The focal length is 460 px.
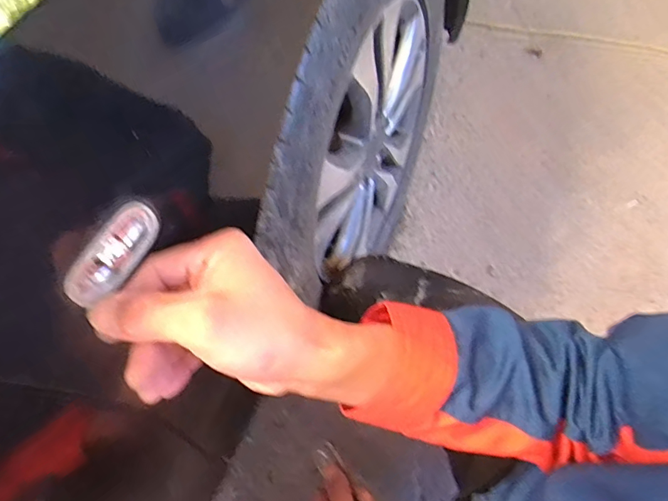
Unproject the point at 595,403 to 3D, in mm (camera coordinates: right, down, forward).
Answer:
(185, 108, 322)

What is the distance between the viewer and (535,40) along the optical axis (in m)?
1.260

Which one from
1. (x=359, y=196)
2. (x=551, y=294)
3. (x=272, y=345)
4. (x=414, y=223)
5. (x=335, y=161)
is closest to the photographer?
(x=272, y=345)

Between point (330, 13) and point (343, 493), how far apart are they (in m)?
0.491

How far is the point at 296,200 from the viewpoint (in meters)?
0.485

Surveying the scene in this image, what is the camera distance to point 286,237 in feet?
1.648

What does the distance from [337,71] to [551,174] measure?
0.783 m

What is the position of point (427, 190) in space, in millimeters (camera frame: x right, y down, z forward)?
(216, -139, 1073)

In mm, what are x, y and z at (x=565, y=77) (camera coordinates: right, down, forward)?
(590, -441, 1189)

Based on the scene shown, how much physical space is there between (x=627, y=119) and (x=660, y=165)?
0.499 ft

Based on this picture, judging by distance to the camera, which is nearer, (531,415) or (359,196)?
(531,415)

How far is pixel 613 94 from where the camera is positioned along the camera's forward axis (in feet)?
3.724

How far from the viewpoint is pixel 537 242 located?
99.6 cm

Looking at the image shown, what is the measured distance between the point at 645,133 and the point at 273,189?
1.040 metres

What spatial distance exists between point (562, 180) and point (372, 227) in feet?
1.633

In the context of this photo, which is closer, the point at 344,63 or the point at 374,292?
the point at 344,63

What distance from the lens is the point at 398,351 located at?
293 mm

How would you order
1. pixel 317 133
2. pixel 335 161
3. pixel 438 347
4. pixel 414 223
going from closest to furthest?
pixel 438 347 → pixel 317 133 → pixel 335 161 → pixel 414 223

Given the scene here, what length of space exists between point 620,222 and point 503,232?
24.6cm

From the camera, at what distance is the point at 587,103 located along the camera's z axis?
44.72 inches

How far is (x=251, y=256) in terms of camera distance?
0.898ft

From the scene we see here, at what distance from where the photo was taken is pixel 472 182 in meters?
1.077
